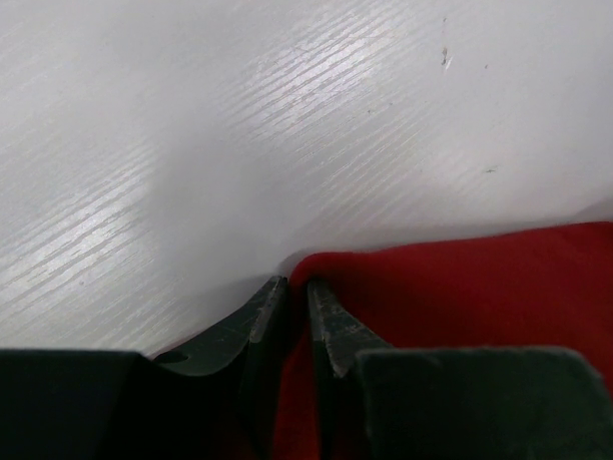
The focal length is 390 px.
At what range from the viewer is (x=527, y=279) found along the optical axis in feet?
0.544

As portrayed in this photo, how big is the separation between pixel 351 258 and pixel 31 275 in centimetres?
10.8

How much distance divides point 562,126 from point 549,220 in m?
0.041

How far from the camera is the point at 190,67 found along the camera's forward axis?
12.4 cm

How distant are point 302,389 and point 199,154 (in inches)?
4.41

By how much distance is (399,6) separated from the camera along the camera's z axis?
137 mm

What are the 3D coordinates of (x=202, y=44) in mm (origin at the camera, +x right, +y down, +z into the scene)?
(-33, -58, 124)

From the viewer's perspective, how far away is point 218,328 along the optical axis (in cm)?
9.0

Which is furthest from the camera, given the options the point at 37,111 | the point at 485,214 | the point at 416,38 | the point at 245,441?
the point at 485,214

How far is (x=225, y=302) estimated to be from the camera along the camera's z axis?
144 mm

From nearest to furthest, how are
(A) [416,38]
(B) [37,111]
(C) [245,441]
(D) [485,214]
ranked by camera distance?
(C) [245,441] → (B) [37,111] → (A) [416,38] → (D) [485,214]

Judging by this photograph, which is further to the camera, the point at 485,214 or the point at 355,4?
the point at 485,214

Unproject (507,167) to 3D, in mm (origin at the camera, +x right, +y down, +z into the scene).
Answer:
(83, -26, 162)

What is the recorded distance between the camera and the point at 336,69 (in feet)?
0.446

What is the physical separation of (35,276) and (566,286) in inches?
8.12

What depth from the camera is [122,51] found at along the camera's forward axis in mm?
119

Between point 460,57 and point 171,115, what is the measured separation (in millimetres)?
107

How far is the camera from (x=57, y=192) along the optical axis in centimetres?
12.2

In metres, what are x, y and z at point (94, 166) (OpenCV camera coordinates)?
(-0.067, -0.020, 0.123)

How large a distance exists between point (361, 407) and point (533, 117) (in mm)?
167

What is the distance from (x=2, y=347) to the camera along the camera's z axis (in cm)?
12.8

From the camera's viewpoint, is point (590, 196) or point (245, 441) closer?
point (245, 441)

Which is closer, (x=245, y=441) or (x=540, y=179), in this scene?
(x=245, y=441)
